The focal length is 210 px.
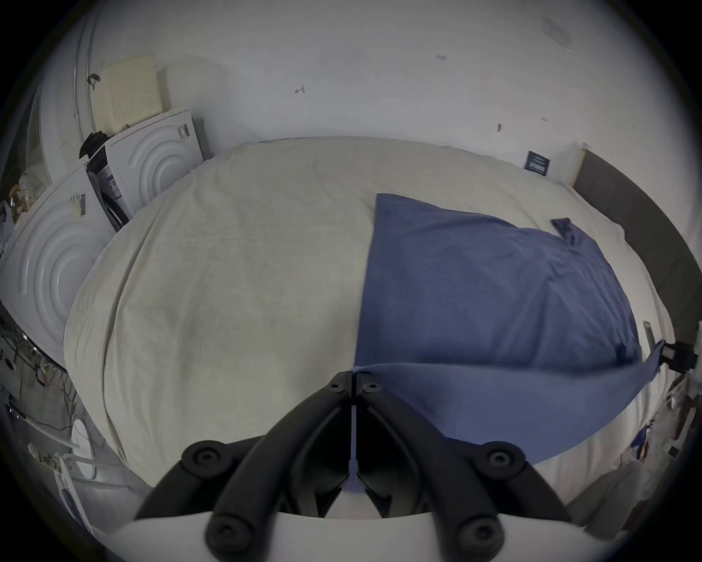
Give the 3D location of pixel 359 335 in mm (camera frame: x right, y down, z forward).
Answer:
(8, 53, 201)

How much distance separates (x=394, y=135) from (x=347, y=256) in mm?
891

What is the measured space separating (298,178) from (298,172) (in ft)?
0.141

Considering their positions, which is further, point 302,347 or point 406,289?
point 406,289

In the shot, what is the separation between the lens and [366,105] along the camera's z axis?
2.400ft

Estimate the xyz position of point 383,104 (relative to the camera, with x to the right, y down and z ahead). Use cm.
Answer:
(14.5, -80.8, 71.9)

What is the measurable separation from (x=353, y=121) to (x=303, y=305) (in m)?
0.973

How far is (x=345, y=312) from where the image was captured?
0.219 meters

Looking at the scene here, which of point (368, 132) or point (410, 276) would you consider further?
point (368, 132)

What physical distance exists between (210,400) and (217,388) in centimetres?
1.6

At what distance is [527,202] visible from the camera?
417 mm

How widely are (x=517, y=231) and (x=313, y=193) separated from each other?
400mm

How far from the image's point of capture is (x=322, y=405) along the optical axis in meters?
0.075

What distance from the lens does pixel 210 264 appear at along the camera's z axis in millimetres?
267

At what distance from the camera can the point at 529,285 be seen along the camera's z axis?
237 mm

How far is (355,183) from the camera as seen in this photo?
40.6cm

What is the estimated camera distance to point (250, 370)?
0.177 meters

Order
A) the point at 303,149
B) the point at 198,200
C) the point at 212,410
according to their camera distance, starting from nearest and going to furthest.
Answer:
the point at 212,410 < the point at 198,200 < the point at 303,149

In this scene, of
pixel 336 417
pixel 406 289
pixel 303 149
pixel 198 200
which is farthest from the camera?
pixel 303 149

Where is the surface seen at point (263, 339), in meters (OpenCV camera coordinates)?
(-0.091, 0.060, 0.198)

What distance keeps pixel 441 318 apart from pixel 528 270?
7.84 inches

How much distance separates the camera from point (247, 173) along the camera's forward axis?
49.2 centimetres

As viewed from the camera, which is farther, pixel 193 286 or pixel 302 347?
pixel 193 286
